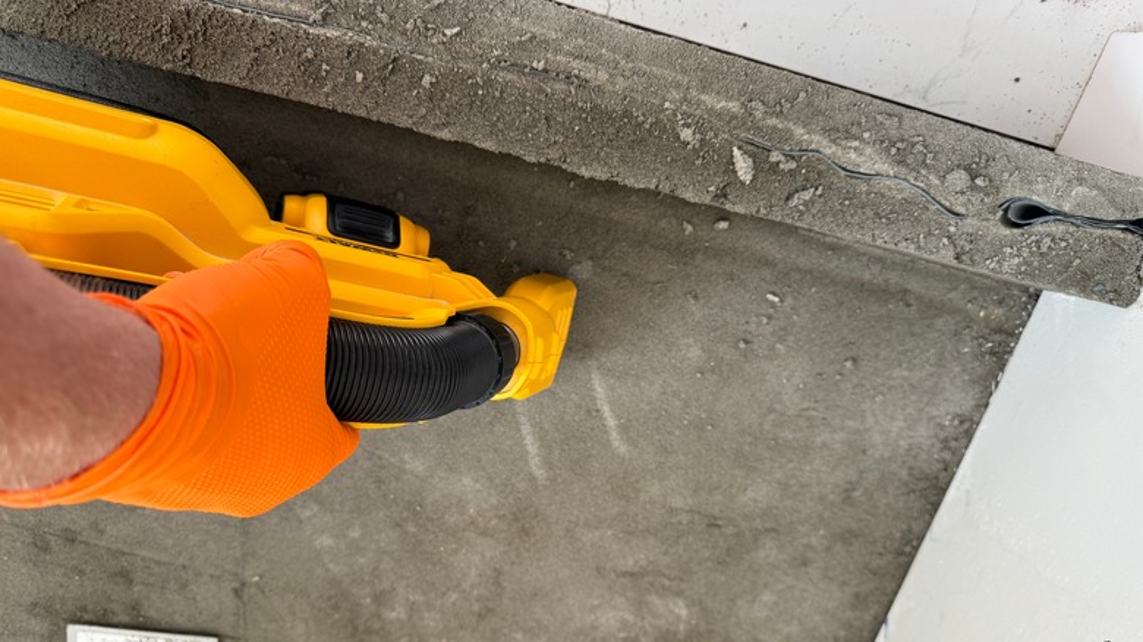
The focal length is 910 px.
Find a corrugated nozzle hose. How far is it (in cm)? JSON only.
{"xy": [393, 364], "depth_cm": 51.1}
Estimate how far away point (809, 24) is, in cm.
67.3
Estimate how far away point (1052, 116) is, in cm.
69.6
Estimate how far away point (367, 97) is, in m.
0.602
